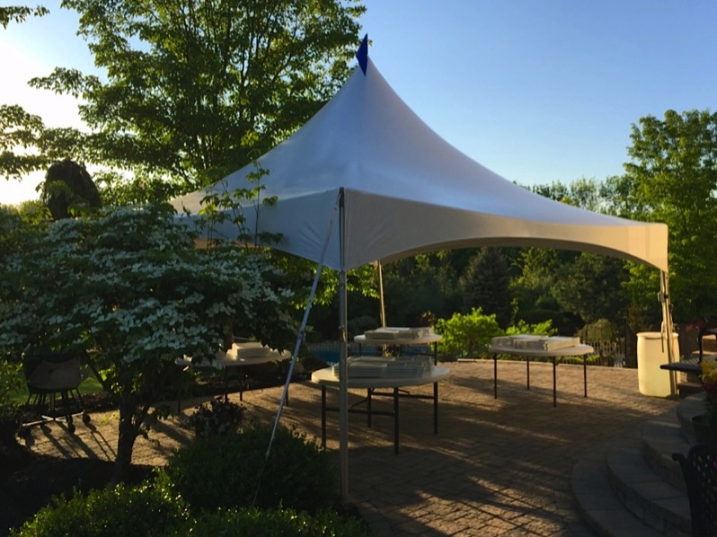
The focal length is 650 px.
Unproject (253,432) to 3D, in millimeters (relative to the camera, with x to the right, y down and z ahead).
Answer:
(-686, 1074, 4250)

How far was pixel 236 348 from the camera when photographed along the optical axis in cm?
739

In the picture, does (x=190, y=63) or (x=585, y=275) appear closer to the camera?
(x=190, y=63)

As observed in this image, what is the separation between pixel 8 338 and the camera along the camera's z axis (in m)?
4.42

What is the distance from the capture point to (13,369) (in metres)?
6.32

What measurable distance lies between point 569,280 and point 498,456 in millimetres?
18564

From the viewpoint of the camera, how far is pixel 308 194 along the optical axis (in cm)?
534

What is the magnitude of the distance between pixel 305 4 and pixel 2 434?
30.1 ft

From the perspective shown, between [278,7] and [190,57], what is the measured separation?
1926 mm

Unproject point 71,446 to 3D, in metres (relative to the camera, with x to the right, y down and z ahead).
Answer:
(-2.92, 1.81, 6.59)

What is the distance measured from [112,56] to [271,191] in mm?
6557

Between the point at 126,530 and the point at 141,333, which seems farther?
the point at 141,333

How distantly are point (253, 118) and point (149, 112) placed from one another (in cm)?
176

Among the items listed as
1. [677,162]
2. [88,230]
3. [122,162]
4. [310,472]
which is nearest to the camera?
[310,472]

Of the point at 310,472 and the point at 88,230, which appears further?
the point at 88,230

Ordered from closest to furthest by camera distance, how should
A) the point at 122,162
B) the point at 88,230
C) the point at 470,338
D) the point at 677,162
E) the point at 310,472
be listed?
1. the point at 310,472
2. the point at 88,230
3. the point at 122,162
4. the point at 470,338
5. the point at 677,162

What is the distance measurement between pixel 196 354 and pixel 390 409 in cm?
447

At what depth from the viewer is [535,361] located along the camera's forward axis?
12.9 m

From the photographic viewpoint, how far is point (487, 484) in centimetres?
521

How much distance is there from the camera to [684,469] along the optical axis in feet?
9.88

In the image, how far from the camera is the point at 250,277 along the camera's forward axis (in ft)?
15.4

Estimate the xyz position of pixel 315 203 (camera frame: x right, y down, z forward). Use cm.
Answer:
(-34, -52, 520)

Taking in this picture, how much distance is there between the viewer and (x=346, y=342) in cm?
480
